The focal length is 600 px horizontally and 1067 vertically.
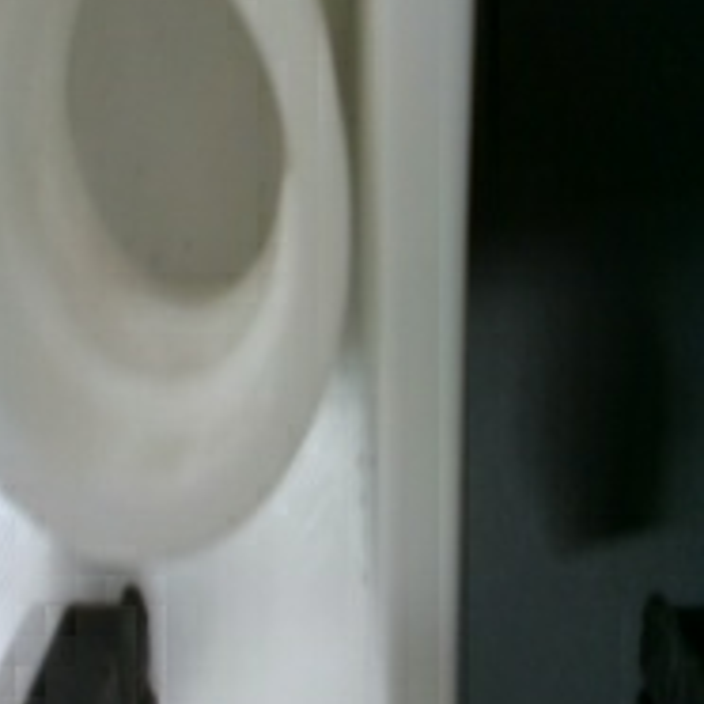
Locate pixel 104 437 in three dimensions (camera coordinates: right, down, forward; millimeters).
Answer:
(-33, 6, 80)

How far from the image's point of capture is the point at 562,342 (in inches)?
3.48

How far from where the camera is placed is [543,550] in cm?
9.8

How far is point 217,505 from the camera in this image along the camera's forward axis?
82 mm

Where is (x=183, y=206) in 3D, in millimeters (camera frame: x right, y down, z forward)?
(-23, -11, 80)

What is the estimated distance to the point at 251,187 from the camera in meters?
0.08

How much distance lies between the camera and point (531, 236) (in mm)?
84

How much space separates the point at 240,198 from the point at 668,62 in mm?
58

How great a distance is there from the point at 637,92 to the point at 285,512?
60 millimetres

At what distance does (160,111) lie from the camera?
7.7 centimetres

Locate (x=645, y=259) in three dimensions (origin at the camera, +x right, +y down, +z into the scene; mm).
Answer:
(42, -8, 86)

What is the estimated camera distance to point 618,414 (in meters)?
0.09

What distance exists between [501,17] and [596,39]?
0.01 metres

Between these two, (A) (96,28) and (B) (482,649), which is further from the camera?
(B) (482,649)

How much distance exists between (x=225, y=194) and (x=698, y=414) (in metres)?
0.07

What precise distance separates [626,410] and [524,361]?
1.7 centimetres

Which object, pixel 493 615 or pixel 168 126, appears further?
pixel 493 615

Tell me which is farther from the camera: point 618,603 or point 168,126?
point 618,603

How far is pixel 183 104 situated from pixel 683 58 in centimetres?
6.6

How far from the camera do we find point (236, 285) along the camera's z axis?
83 millimetres

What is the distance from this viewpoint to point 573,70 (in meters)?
0.08
